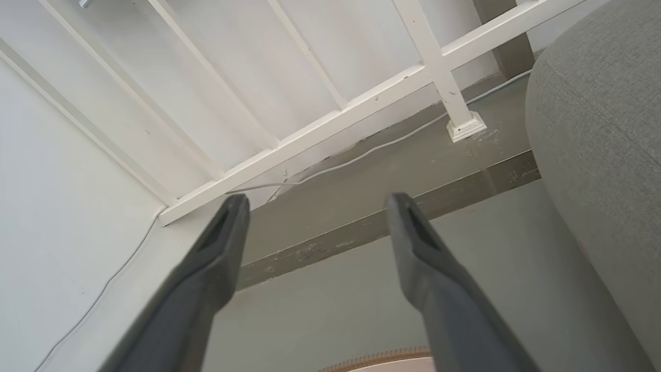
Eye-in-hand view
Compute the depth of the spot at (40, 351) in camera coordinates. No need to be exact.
87 cm, roughly.

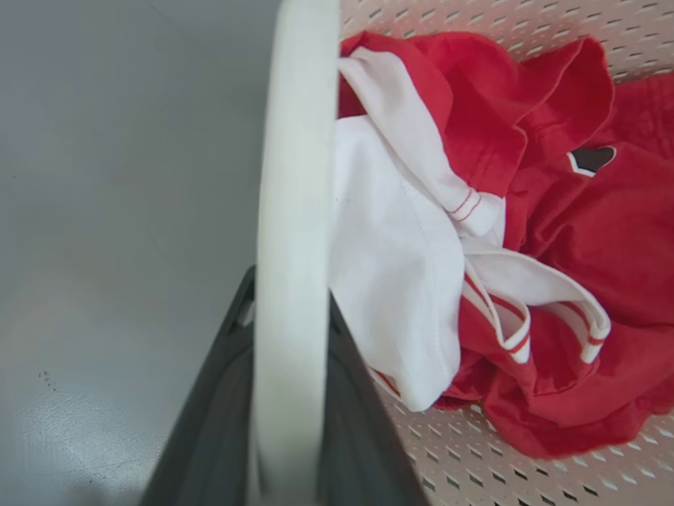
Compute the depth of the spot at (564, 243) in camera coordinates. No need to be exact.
20 cm, roughly.

